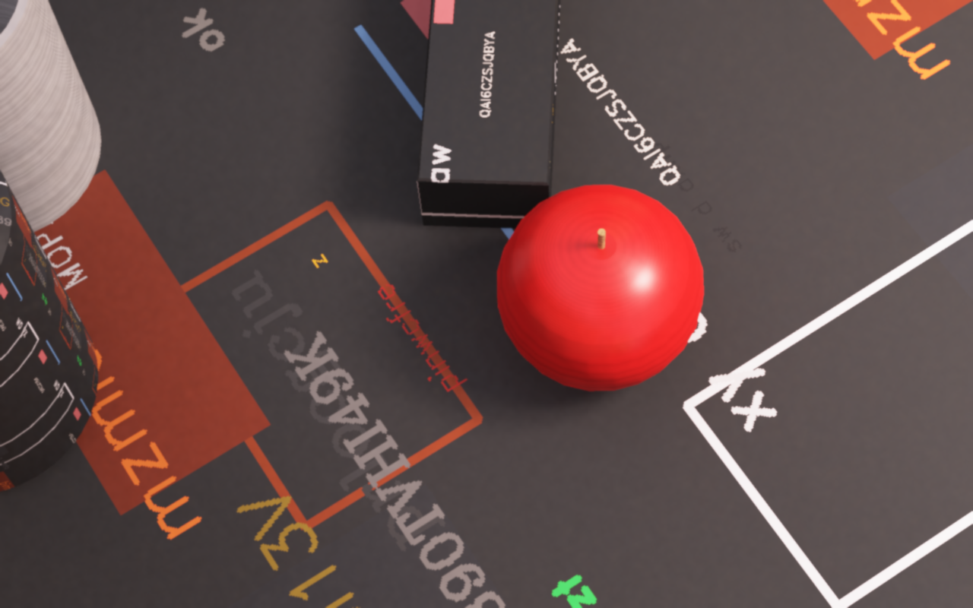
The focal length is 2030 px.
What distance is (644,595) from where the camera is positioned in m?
0.686

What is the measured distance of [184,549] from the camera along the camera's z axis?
2.294 feet

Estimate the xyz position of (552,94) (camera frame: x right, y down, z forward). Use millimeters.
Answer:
(23, -75, 727)

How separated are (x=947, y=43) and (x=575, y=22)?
0.464ft

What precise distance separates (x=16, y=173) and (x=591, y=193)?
0.203 m

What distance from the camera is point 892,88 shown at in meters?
0.764

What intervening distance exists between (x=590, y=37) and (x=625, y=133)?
0.044 metres

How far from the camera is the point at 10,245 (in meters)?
0.606

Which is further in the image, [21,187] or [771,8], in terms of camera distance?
[771,8]

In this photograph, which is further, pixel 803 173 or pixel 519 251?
pixel 803 173

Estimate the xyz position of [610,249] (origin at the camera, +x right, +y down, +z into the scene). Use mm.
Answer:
(41, -18, 668)

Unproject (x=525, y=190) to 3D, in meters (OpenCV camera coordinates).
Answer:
(0.014, -0.040, 0.716)

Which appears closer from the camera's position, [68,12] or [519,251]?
[519,251]

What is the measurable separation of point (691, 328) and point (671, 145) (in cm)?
9.8

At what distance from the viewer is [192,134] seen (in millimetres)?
767

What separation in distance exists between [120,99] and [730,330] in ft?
0.812

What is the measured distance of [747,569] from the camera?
689 millimetres

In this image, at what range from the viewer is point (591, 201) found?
0.680 meters

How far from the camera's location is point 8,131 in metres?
0.692

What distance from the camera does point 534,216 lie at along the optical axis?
0.686 meters

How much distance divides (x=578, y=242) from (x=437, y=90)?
0.094m
